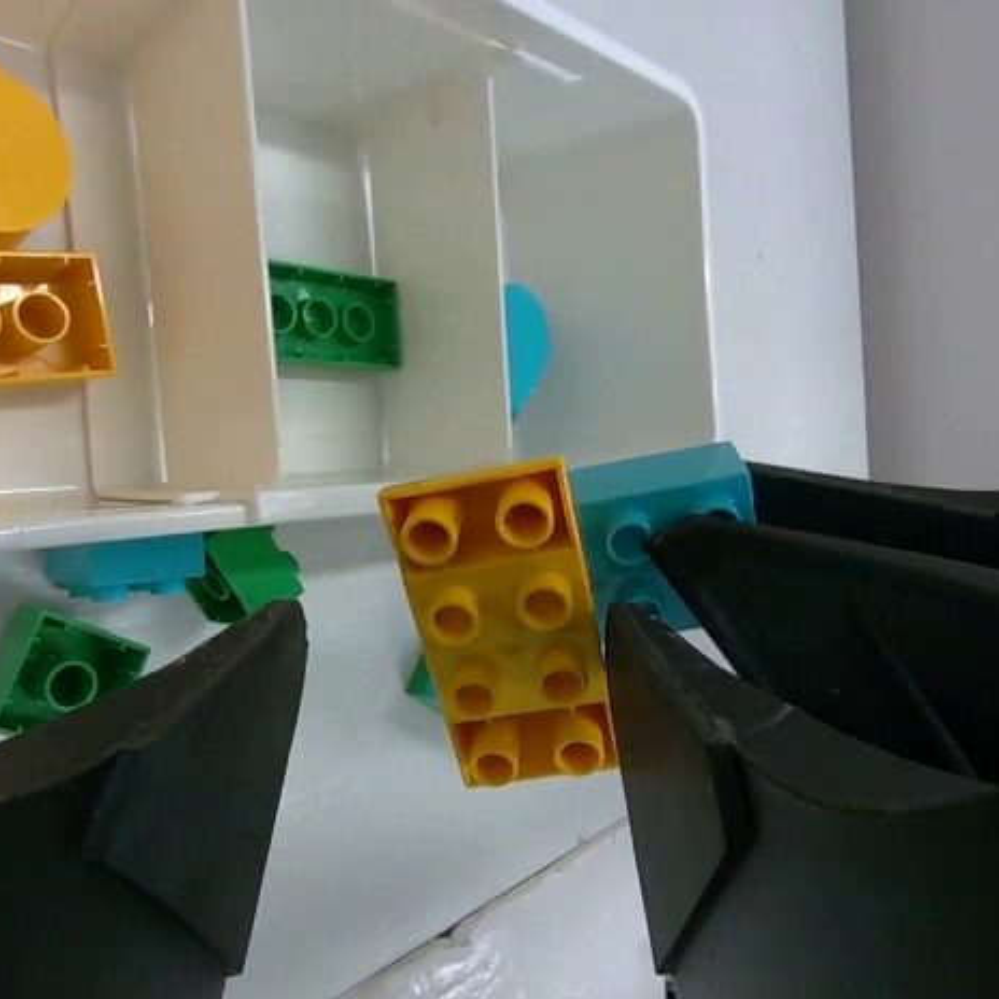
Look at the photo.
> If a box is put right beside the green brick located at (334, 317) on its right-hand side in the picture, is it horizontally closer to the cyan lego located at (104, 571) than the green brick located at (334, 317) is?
no
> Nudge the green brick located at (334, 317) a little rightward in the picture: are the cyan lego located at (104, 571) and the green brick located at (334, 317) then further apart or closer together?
further apart
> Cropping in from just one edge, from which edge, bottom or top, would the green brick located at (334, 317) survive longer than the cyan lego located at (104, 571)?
bottom
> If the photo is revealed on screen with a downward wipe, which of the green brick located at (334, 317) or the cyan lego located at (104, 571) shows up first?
the green brick
